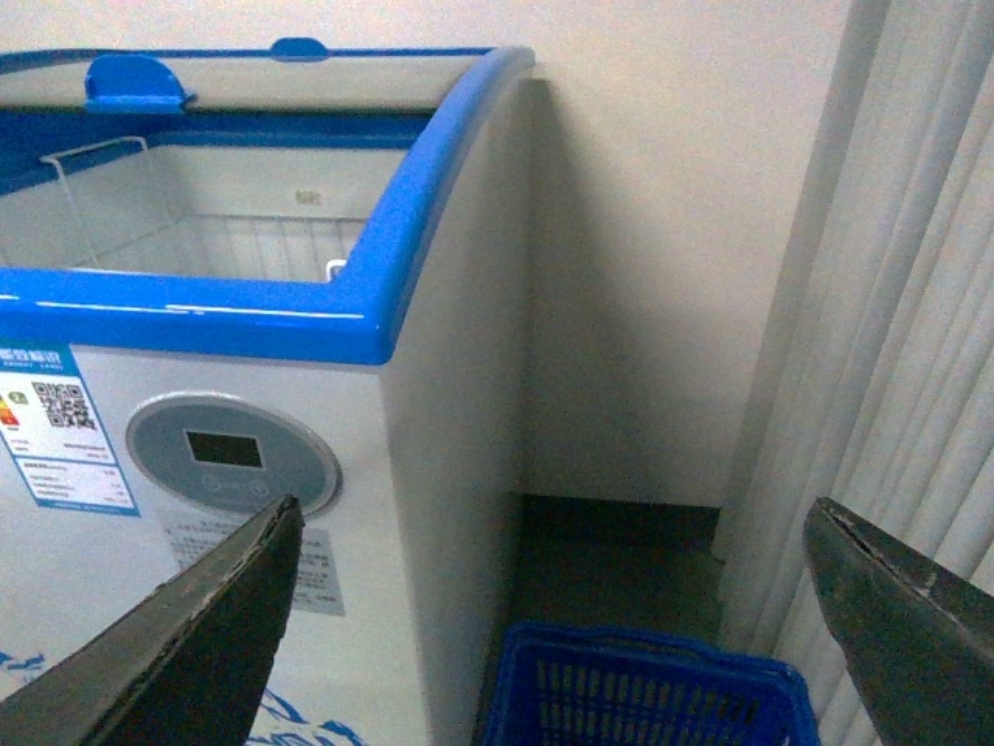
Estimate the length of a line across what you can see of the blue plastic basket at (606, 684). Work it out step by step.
True size ≈ 31.4 cm
Opposite edges: (497, 684), (803, 684)
Size in the image = 803 − 497 = 306 px
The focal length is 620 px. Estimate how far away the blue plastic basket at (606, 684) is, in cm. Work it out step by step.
Depth = focal length × true size / size in the image = 620 × 31.4 / 306 = 63.6 cm
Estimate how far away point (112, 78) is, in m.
0.508
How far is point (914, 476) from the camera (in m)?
0.461
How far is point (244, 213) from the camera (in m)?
0.843
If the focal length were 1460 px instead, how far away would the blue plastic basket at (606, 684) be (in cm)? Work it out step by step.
Depth = focal length × true size / size in the image = 1460 × 31.4 / 306 = 149.8 cm
